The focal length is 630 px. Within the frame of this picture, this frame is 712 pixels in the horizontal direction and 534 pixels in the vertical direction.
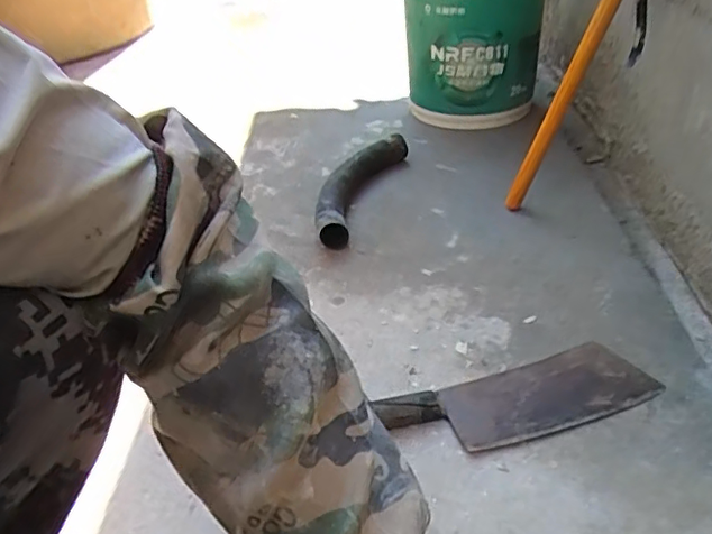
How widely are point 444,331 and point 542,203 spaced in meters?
0.40

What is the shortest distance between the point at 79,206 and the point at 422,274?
66.8 cm

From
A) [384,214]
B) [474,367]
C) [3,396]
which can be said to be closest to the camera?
[3,396]

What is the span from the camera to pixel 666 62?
86.6cm

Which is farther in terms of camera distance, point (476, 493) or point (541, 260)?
point (541, 260)

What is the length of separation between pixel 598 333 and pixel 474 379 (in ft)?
0.58

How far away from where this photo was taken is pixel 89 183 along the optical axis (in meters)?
0.26

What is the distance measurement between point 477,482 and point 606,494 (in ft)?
0.40

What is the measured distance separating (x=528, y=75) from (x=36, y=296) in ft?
3.73

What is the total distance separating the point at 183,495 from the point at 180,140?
0.45 meters

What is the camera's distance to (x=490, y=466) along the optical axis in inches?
25.06

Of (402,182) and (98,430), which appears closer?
(98,430)

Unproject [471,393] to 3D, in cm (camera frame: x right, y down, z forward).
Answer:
(12.8, 14.1, 70.2)

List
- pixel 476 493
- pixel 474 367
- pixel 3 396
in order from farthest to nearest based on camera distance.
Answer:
pixel 474 367
pixel 476 493
pixel 3 396

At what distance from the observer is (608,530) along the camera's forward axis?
1.873 feet

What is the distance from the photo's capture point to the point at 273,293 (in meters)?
0.33

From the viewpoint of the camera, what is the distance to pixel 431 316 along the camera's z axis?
0.83m

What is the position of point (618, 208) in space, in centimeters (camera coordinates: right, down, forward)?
(43.2, -9.7, 103.8)

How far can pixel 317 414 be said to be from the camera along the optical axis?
326 mm

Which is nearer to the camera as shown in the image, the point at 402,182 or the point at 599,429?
the point at 599,429

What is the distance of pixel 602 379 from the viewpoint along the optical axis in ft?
2.32

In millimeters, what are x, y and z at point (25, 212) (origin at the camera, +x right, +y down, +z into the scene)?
(-129, -21, 245)

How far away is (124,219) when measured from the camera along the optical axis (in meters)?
0.28
